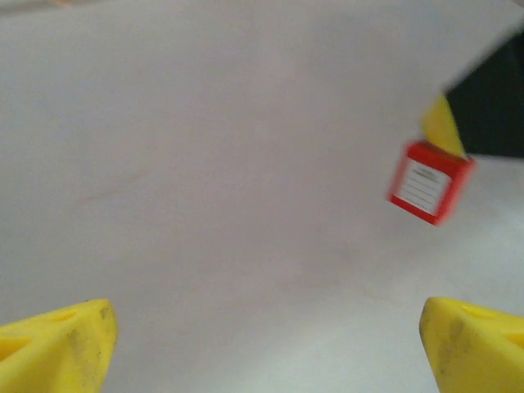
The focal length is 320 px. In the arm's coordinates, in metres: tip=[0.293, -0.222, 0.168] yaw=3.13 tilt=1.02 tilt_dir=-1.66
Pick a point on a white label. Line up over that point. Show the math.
White label: at (422, 188)
Spot straight below the gripper: (241, 364)
Error right in the picture: about 0.113 m
Error up in the picture: about 0.096 m
Picture right, in the arm's axes = (cos(yaw), sin(yaw)) = (cos(3.13), sin(3.13)) = (-1.000, 0.012)
Picture up, in the arm's axes = (-sin(yaw), cos(yaw)) = (-0.012, -1.000)
Move = error right * picture right + error up * picture up = 0.113 * (-1.000, 0.012) + 0.096 * (-0.012, -1.000) = (-0.114, -0.095) m
Goal = tip + move = (0.293, -0.222) + (-0.114, -0.095) = (0.179, -0.317) m
Distance to move = sqrt((-0.114)^2 + (-0.095)^2) = 0.148 m
Lined up to begin with (within 0.02 m)? 0.148 >= 0.02, so no
